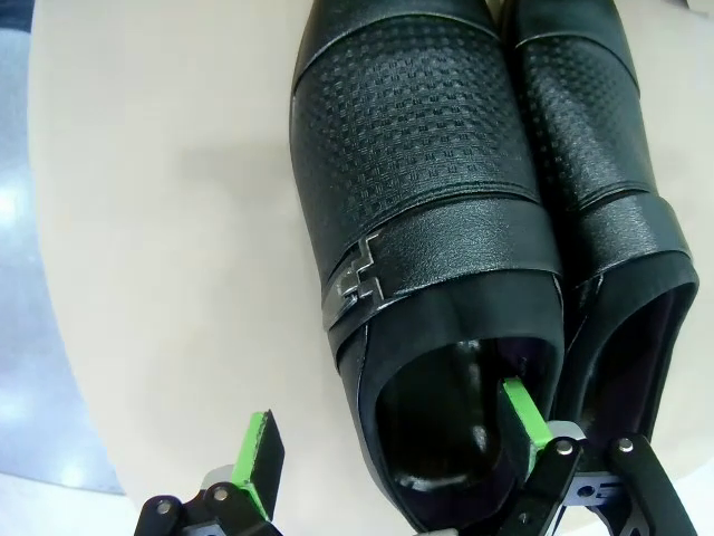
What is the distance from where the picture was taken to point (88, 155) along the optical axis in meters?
0.167

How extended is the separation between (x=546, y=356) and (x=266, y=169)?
14.2cm

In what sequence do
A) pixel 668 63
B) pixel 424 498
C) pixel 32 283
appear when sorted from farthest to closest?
1. pixel 32 283
2. pixel 668 63
3. pixel 424 498

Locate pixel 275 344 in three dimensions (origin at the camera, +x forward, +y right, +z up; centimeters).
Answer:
(20.6, -4.4, -3.6)

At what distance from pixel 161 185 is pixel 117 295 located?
0.209ft

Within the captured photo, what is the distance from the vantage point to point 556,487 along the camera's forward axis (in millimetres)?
79

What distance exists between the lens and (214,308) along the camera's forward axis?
7.76 inches

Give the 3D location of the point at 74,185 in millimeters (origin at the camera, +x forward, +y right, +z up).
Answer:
(169, -147, 46)

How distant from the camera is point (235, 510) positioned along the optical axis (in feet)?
0.288

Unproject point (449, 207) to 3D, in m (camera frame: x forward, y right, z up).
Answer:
(0.111, 0.025, 0.019)

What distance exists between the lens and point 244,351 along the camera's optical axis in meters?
0.205

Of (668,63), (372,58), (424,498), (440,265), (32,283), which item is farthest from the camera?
(32,283)

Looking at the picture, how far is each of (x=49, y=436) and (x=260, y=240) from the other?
5.827 feet

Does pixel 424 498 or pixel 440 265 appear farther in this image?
pixel 424 498

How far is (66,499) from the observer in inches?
53.12

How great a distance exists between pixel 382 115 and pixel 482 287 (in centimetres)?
6.3

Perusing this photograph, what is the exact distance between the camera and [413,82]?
0.401 feet

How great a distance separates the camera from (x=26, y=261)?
3.412ft

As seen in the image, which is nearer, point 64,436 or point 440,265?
point 440,265

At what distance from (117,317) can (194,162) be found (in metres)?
0.094

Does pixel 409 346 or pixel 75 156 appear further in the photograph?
pixel 75 156

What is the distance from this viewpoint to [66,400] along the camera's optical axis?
3.955 feet

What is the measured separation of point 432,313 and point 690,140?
257 mm
